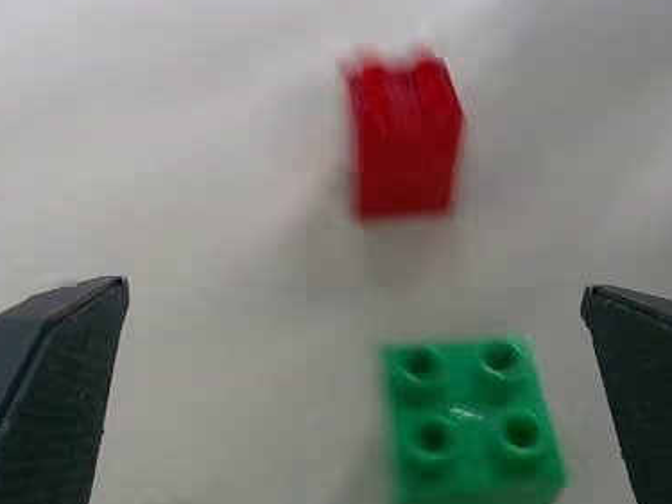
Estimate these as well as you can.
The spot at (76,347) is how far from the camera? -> 8.0 centimetres.
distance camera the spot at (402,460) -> 13.7 centimetres.
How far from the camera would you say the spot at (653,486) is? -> 8.5 centimetres.
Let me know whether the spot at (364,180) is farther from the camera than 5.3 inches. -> Yes.
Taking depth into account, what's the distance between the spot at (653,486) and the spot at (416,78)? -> 15.3 centimetres.
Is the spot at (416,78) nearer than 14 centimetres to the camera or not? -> No.
